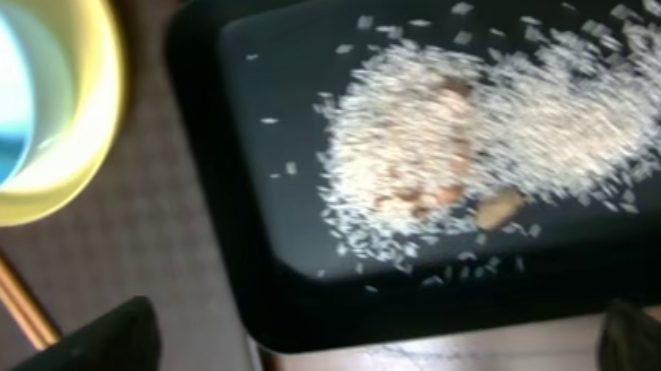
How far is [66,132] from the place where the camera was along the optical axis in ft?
1.05

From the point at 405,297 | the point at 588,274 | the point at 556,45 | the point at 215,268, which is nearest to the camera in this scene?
the point at 556,45

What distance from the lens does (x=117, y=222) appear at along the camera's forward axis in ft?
1.11

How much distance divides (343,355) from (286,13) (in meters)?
0.20

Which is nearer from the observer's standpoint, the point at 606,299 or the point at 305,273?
the point at 606,299

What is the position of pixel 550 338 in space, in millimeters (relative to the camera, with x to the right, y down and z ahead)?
(123, 86, 294)

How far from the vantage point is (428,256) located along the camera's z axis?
29.5 cm

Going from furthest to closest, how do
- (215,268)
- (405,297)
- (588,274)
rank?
(215,268) → (405,297) → (588,274)

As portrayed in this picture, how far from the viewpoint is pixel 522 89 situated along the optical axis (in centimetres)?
25.8

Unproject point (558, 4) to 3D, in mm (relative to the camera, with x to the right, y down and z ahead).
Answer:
(111, -88, 245)

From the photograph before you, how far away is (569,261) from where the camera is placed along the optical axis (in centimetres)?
27.7

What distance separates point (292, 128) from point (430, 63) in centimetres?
8.3

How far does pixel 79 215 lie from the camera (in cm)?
34.3

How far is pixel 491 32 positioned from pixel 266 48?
118 millimetres

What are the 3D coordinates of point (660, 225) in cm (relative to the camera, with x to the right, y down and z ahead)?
(17.0, 2.1, 26.2)

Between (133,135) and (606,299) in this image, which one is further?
(133,135)

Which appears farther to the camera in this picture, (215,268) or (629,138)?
(215,268)

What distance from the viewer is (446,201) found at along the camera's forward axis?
0.916ft

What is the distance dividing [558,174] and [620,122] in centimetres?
4.0

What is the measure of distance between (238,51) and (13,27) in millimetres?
110

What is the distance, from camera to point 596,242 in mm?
272

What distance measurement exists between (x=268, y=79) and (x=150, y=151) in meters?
0.09

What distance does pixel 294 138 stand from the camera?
296 mm
